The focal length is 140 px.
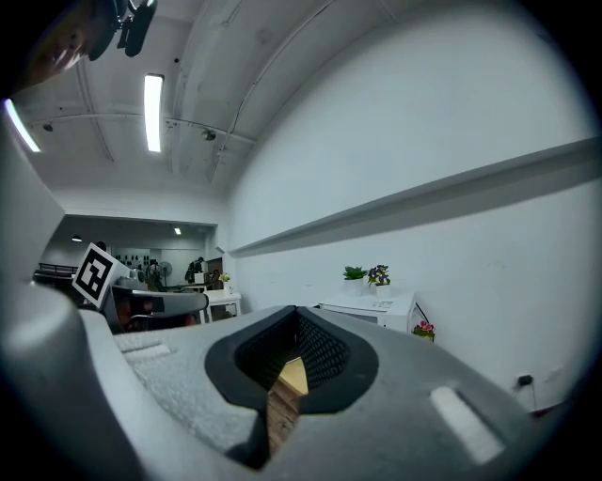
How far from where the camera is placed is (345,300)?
0.70m

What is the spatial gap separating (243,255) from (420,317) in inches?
102.04

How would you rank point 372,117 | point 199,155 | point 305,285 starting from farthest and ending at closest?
1. point 199,155
2. point 305,285
3. point 372,117

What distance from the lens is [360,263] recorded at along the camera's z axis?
0.89m

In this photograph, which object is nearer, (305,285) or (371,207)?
(371,207)

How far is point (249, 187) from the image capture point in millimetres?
2019

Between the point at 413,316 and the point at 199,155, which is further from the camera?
the point at 199,155

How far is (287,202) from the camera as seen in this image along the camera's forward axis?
1265 millimetres

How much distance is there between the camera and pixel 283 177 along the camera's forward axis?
1.34 meters

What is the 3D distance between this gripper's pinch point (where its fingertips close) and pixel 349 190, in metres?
0.82

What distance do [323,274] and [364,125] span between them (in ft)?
3.62

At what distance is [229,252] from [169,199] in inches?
69.70

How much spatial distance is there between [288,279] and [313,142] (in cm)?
131.8

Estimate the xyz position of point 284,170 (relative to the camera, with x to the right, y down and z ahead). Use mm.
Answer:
(-154, -673, 1333)

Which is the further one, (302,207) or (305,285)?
(305,285)

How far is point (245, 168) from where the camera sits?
2270 millimetres

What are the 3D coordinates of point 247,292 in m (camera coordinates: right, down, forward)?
(-0.918, 0.961, 2.336)

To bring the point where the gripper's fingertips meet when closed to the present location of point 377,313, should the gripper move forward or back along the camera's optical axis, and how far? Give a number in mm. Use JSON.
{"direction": "forward", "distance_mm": 393}

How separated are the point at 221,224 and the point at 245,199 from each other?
1.27 meters

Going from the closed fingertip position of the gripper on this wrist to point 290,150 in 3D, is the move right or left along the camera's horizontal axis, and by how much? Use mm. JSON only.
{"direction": "left", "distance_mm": 91}

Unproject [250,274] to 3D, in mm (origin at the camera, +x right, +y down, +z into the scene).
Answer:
(-812, 604, 2235)

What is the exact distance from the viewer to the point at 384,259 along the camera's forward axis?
2.541 feet

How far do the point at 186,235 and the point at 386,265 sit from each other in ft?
20.15

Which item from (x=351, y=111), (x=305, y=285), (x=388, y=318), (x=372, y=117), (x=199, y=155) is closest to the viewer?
(x=388, y=318)

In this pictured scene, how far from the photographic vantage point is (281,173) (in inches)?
53.95

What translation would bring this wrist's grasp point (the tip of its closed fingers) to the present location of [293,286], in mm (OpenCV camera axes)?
(-55, 433, 1291)

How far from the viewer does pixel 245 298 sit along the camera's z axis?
7.892 feet
